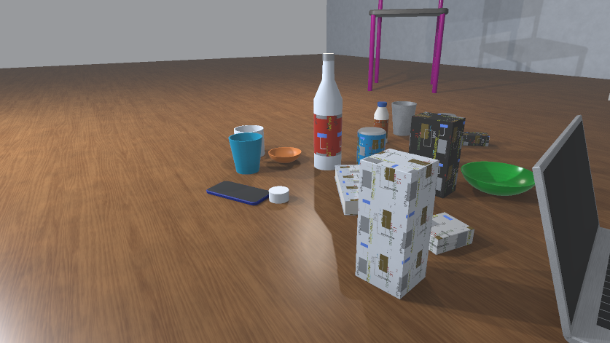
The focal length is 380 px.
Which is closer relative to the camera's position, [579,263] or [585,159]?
[579,263]

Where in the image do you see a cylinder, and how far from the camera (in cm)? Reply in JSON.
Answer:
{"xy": [278, 194], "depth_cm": 82.2}

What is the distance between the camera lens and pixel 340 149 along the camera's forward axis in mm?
1021

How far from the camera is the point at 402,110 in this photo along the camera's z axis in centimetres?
129.4

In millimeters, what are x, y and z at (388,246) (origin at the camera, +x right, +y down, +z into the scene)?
(116, 104, 518)

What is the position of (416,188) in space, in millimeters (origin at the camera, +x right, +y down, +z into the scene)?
(144, 22, 480)

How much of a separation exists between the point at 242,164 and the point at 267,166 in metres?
0.092

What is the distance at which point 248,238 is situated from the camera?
692mm

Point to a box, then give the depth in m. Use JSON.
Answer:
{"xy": [449, 234], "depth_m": 0.636}

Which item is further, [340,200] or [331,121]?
[331,121]

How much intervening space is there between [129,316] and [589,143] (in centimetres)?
140.6

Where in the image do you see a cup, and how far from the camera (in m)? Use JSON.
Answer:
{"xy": [402, 116], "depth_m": 1.304}

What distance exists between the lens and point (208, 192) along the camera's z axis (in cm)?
88.2

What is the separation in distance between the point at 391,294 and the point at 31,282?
0.545 meters

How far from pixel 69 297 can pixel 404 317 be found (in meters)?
0.475

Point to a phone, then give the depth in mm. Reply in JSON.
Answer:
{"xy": [239, 192], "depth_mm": 868}

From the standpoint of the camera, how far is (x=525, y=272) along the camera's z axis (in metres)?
0.582

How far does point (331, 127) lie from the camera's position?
0.978 m

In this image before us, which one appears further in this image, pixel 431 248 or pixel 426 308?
pixel 431 248

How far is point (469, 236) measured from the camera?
65.3cm

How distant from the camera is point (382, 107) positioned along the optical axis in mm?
1216
